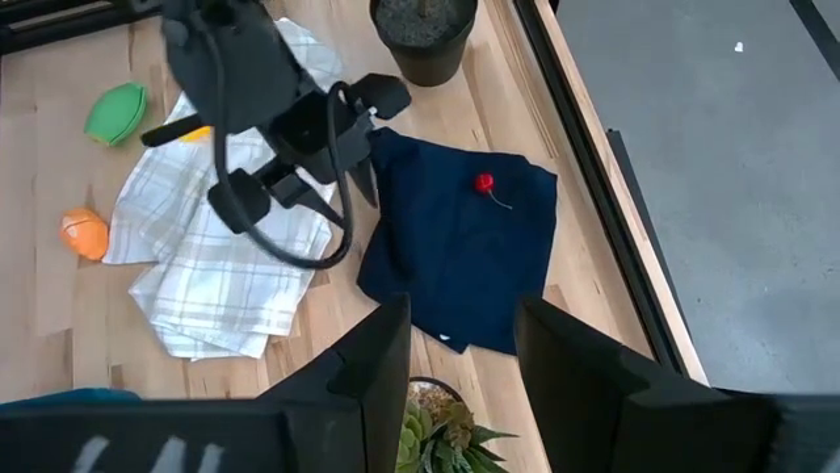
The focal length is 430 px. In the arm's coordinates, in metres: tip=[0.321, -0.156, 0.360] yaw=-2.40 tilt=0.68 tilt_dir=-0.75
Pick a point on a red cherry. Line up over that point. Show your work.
Red cherry: at (486, 183)
Going straight down, the gripper lands at: (460, 360)
Offset right in the picture ~ 0.034 m
Offset up in the picture ~ 0.197 m
Picture right, in the arm's axes = (cos(yaw), sin(yaw)) = (cos(-2.40), sin(-2.40)) = (-0.737, -0.675)
Picture up, in the arm's axes = (-sin(yaw), cos(yaw)) = (0.675, -0.737)
Move = offset right * picture right + offset up * picture up = 0.034 * (-0.737, -0.675) + 0.197 * (0.675, -0.737) = (0.108, -0.168) m
New position = tip + move = (0.321, -0.156) + (0.108, -0.168) = (0.429, -0.324) m
Length of the move = sqrt(0.108**2 + (-0.168)**2) = 0.200 m
Lined up to begin with (within 0.02 m)? 0.200 >= 0.02, so no
